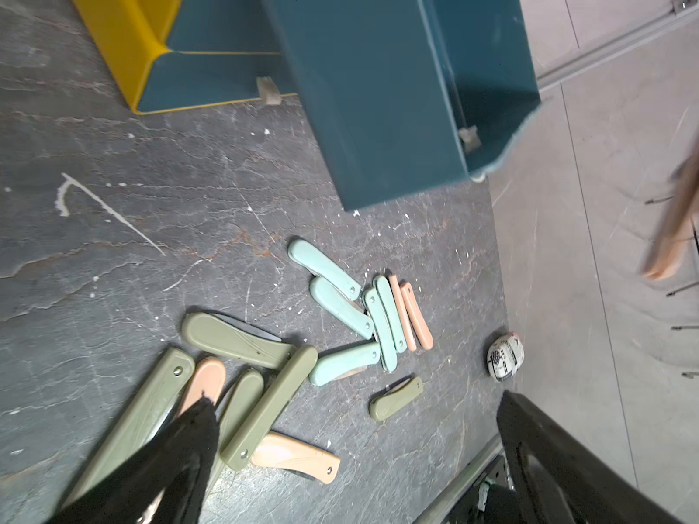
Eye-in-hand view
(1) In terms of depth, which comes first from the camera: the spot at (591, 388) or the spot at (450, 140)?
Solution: spot at (450, 140)
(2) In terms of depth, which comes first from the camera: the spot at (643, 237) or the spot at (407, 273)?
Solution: spot at (407, 273)
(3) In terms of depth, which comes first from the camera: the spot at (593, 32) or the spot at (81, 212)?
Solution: spot at (81, 212)
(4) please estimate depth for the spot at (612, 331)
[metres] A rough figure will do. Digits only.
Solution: 0.60
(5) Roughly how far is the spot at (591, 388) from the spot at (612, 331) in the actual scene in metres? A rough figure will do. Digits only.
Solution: 0.13
